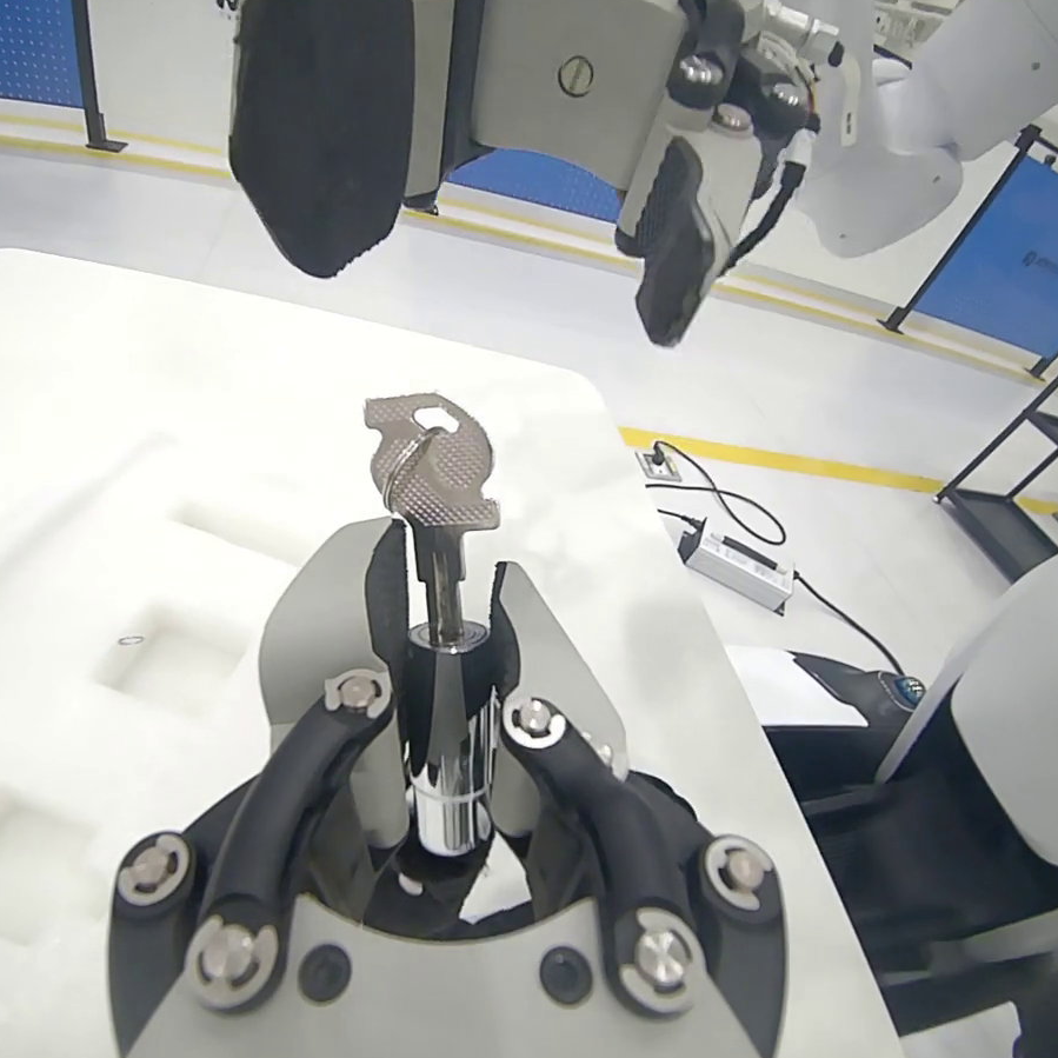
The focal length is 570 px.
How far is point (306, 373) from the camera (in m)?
0.471
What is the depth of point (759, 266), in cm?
311.3
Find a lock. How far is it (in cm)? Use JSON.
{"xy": [443, 759], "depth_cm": 11.2}
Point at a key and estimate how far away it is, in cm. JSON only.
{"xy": [432, 463], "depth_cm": 11.2}
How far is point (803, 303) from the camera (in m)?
3.198
